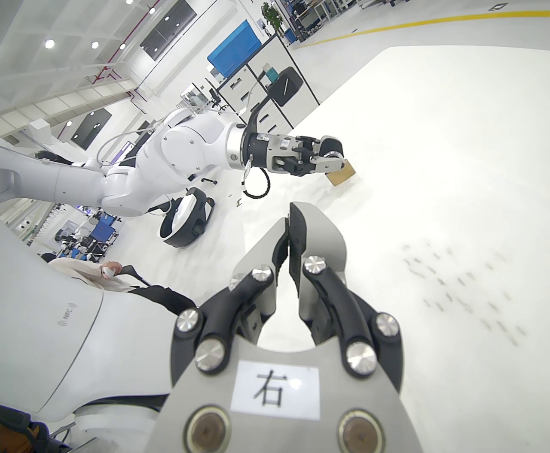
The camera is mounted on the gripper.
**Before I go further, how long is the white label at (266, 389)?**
Approx. 0.9 inches.

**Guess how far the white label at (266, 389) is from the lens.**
Approx. 2.0 inches.

